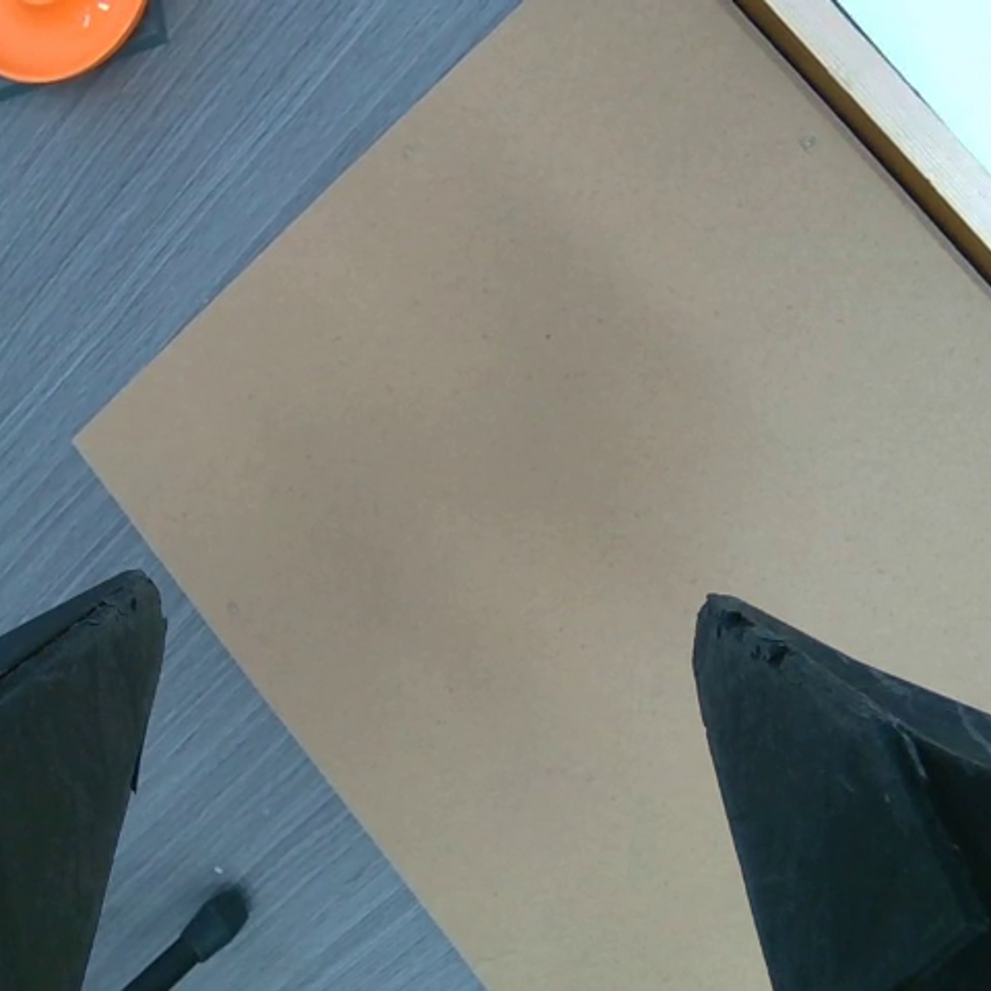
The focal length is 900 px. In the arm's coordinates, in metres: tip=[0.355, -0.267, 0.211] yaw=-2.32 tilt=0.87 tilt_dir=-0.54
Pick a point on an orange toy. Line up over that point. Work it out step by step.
Orange toy: pixel (36, 40)
Going straight down, the gripper lands at: (554, 534)
Error right in the picture ≈ -0.202 m
Error up in the picture ≈ 0.194 m
Picture right, in the arm's axes = (cos(yaw), sin(yaw)) = (cos(-2.32), sin(-2.32)) = (-0.681, -0.732)
Picture up, in the arm's axes = (-sin(yaw), cos(yaw)) = (0.732, -0.681)
Move = error right × picture right + error up × picture up = -0.202 × (-0.681, -0.732) + 0.194 × (0.732, -0.681) = (0.280, 0.016) m
New position = tip + move = (0.355, -0.267) + (0.280, 0.016) = (0.635, -0.251) m
Distance to move = √(0.280² + 0.016²) = 0.280 m
Lined up before the move (within 0.02 m)? 0.280 ≥ 0.02, so no
